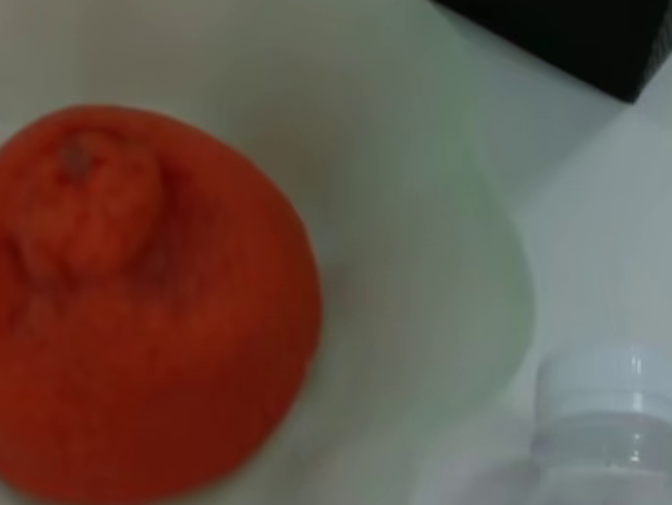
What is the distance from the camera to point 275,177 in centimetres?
30.2

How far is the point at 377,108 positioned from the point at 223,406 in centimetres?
7.9

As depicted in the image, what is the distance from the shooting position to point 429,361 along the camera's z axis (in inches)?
9.93

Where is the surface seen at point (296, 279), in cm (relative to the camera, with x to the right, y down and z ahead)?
(-0.9, 0.6, 25.8)

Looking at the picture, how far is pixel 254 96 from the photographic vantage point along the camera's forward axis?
29.9 centimetres

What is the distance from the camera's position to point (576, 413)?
23.8cm

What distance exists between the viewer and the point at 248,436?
0.851 feet

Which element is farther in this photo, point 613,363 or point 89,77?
point 89,77

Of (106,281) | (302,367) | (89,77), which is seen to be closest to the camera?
(106,281)

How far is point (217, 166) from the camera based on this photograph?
25.6cm

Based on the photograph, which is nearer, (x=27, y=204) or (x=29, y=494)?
(x=27, y=204)

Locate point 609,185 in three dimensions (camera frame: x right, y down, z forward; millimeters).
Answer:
(73, -18, 310)

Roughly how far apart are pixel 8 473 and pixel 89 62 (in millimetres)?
113

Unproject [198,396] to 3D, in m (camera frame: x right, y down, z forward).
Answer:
(-0.028, 0.030, 0.243)

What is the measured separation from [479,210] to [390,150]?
33 millimetres

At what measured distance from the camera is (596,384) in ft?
0.78

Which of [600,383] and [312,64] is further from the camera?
[312,64]

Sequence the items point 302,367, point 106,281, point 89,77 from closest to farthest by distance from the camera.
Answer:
point 106,281 < point 302,367 < point 89,77

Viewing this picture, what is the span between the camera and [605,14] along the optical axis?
11.90 inches

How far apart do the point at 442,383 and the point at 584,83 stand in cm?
11.9

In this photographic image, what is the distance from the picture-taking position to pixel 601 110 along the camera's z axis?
0.32 m

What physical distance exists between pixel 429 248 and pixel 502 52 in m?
0.10

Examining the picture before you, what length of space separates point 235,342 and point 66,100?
0.11 m
